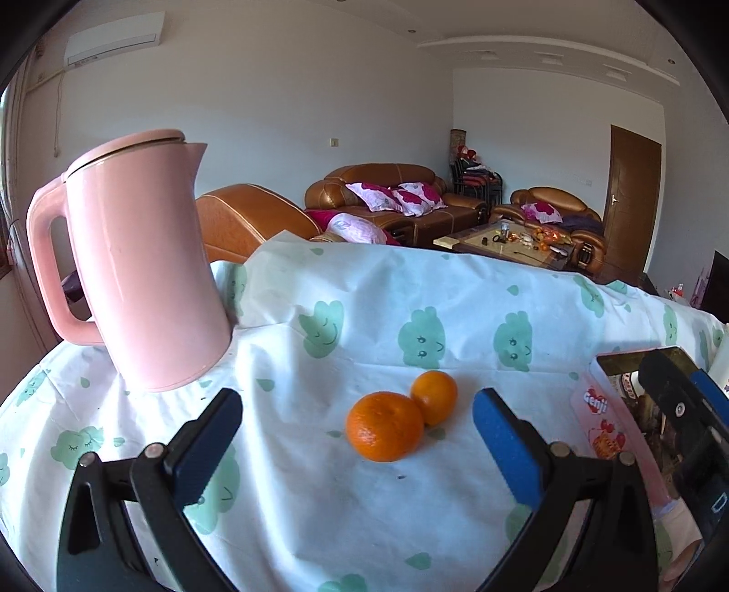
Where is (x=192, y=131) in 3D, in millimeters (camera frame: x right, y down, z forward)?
(-1232, -1351, 1501)

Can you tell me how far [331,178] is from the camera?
2448 mm

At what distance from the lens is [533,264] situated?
1330 mm

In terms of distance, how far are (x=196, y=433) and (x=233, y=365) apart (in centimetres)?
17.3

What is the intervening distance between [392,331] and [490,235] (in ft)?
6.022

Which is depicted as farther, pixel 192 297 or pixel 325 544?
pixel 192 297

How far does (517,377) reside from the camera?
0.211 meters

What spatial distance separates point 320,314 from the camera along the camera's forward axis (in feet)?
0.871

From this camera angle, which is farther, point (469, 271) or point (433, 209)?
point (433, 209)

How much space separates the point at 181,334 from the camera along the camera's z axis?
20.6 centimetres

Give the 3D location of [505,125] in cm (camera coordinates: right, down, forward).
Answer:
(227.8, -284.6, 311.9)

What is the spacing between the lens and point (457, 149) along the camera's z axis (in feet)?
11.744

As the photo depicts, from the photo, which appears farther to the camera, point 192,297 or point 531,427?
point 192,297

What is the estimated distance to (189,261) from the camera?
20.4 cm

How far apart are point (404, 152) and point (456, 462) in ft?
12.260

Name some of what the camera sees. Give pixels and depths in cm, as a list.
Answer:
- pink kettle (146,269): 17.0 cm

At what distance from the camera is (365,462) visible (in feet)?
0.519

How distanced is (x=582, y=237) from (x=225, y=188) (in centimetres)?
339.9
